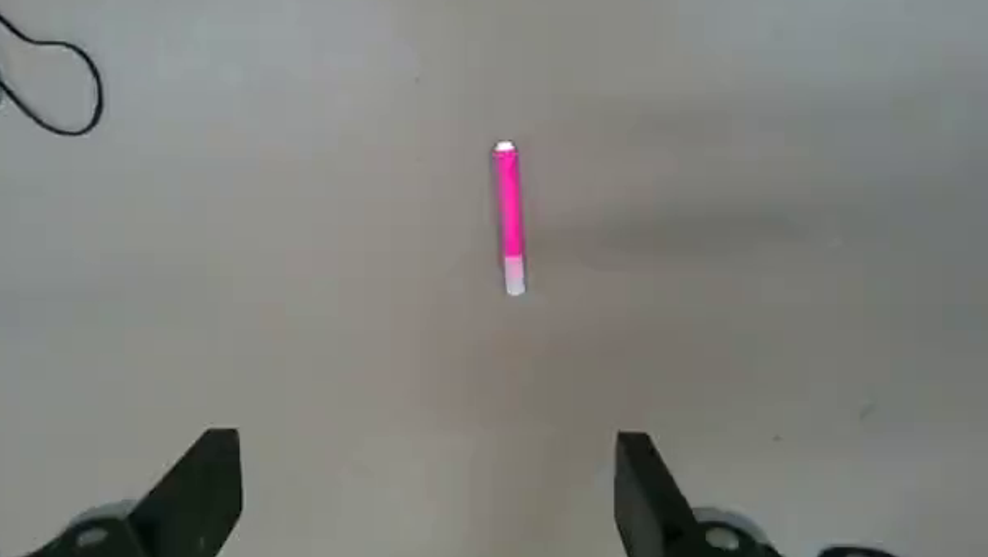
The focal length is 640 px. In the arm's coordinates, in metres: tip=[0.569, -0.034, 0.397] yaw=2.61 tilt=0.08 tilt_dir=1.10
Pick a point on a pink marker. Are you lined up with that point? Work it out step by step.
Pink marker: at (507, 174)
Going straight down, the gripper lands at: (461, 195)
Error right in the picture ≈ 0.040 m
Error up in the picture ≈ 0.017 m
Picture right, in the arm's axes = (cos(yaw), sin(yaw)) = (cos(2.61), sin(2.61)) = (-0.862, 0.507)
Picture up, in the arm's axes = (-sin(yaw), cos(yaw)) = (-0.507, -0.862)
Move = error right × picture right + error up × picture up = 0.040 × (-0.862, 0.507) + 0.017 × (-0.507, -0.862) = (-0.043, 0.006) m
Goal = tip + move = (0.569, -0.034) + (-0.043, 0.006) = (0.526, -0.028) m
Distance to move = √((-0.043)² + 0.006²) = 0.043 m
Lined up (within 0.02 m)? 0.043 ≥ 0.02, so no
